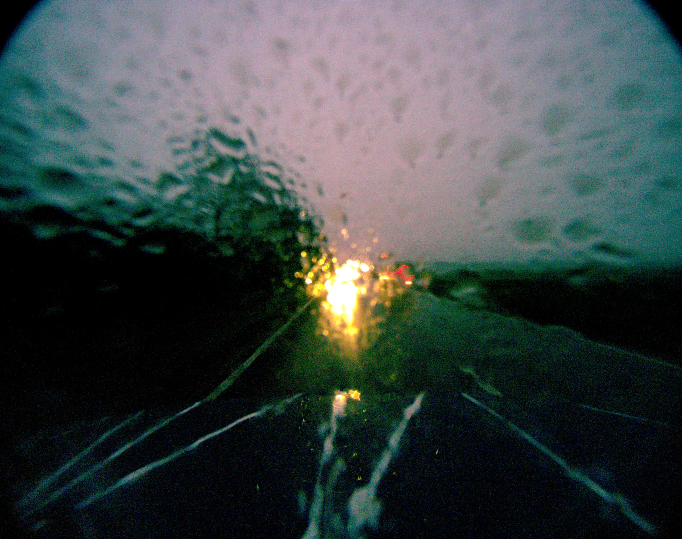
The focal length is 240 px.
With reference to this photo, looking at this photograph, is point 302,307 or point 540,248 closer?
point 540,248

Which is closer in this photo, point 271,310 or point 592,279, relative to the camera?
point 271,310

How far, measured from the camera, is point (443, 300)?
41.5 ft

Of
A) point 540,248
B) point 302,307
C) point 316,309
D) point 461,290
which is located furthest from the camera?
point 461,290

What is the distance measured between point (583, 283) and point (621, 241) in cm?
4412

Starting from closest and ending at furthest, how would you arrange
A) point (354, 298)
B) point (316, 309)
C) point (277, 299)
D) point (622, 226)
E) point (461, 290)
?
point (622, 226) < point (316, 309) < point (354, 298) < point (277, 299) < point (461, 290)

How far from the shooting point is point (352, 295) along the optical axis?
15.2m

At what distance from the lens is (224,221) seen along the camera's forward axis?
22.4 metres

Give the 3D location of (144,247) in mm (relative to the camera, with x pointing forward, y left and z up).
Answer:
(8207, 6764, 849)

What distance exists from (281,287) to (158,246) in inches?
755

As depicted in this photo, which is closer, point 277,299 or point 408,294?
point 408,294

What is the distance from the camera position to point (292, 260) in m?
37.8

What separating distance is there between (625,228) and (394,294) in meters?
12.5

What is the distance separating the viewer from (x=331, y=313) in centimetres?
917

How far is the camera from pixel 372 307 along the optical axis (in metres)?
10.4

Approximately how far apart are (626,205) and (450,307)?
370 inches

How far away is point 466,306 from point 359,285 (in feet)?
45.3

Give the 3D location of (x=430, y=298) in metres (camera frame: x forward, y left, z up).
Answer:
(13.75, -5.05, -1.48)

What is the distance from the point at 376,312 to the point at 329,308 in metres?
2.36

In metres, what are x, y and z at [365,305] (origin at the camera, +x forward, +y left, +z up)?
(10.81, -1.02, -1.53)

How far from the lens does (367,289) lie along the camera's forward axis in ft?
64.1

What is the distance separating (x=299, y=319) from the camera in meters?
8.40

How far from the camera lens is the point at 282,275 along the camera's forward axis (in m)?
34.7
